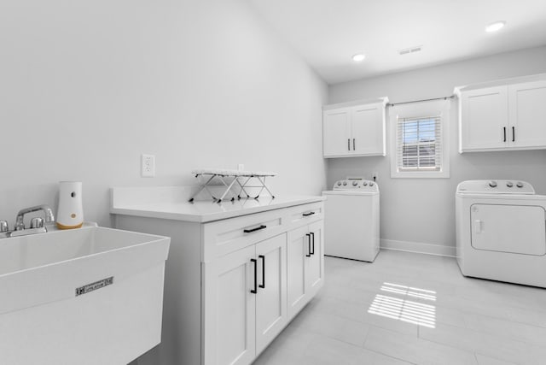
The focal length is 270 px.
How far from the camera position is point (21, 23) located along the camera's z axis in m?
1.04

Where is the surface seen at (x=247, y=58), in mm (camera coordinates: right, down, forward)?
(-222, -1090, 2355)

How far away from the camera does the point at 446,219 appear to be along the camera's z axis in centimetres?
362

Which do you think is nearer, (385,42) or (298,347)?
(298,347)

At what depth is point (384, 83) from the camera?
396cm

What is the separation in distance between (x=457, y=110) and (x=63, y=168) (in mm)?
4176

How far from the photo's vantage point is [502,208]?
2.68 metres

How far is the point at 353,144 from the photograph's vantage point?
3.84 meters

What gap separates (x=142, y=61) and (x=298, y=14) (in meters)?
1.72

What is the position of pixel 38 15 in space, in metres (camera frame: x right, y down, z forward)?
(-0.95, -0.68, 1.08)

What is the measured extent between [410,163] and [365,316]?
8.54ft

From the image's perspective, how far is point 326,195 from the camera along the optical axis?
3.62 meters

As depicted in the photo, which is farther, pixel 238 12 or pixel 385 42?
pixel 385 42

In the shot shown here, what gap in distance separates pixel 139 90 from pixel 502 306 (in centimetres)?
307

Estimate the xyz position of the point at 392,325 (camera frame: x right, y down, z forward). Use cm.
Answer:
(85, 101, 189)

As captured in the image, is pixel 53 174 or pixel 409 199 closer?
pixel 53 174

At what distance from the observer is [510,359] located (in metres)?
1.52

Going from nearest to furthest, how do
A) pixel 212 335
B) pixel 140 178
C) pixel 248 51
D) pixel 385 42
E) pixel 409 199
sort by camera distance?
1. pixel 212 335
2. pixel 140 178
3. pixel 248 51
4. pixel 385 42
5. pixel 409 199

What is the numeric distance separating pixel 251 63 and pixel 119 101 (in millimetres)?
1356

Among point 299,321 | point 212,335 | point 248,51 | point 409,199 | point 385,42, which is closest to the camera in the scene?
point 212,335

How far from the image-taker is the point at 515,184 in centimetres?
306

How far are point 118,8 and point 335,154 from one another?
315cm

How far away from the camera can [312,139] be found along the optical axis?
3699mm
